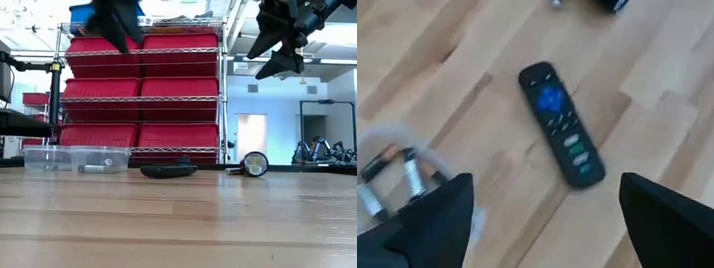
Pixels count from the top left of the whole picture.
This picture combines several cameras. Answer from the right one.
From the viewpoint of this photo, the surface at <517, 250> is 31.8 cm away.
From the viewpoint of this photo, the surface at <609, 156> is 34.4 cm away.
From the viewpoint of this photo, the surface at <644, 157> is 34.6 cm away.
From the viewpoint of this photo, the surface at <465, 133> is 34.0 cm away.
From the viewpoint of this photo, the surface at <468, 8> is 37.1 cm away.
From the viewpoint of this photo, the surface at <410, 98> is 34.4 cm away.
